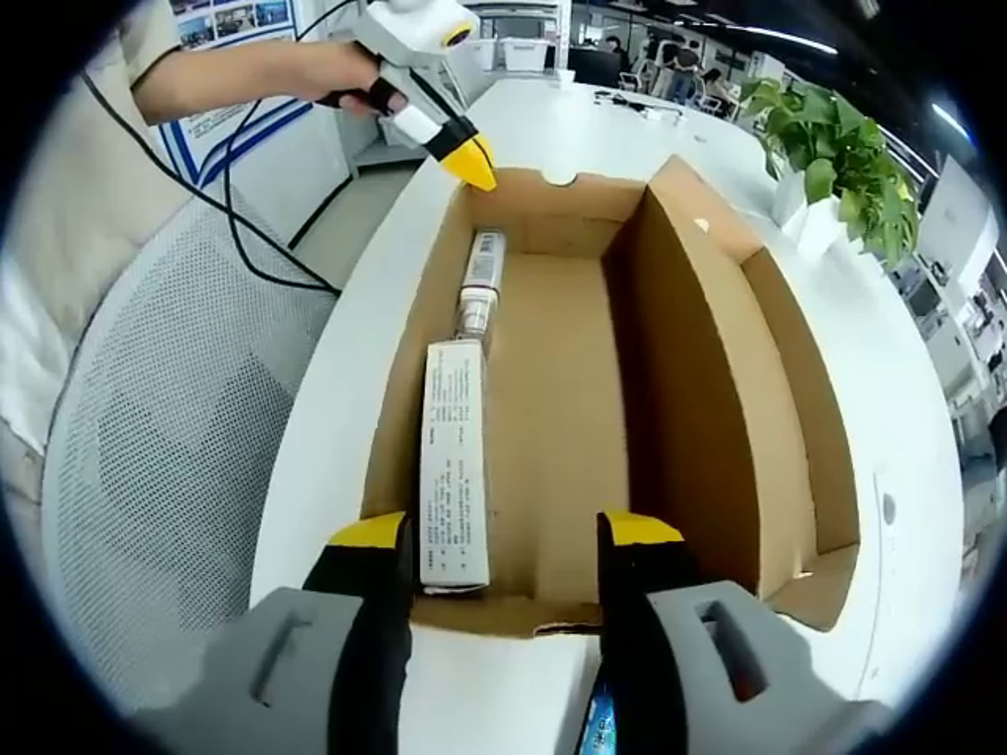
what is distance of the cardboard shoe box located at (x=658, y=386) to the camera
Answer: Approx. 207 millimeters.
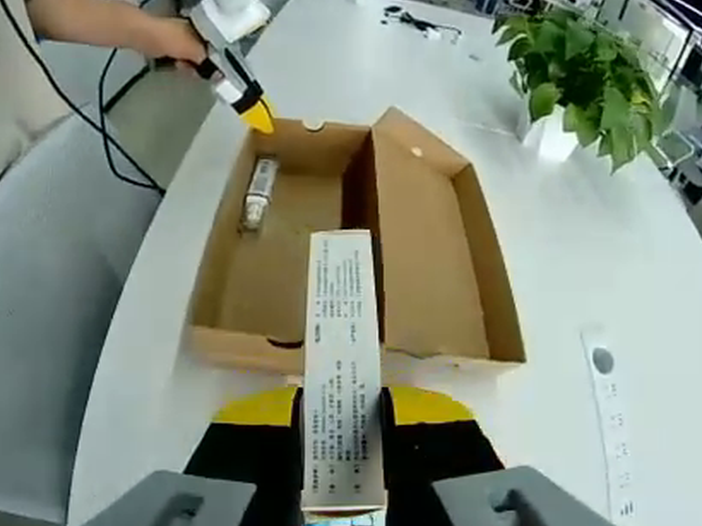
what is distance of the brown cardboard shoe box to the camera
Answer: Approx. 399 millimeters.
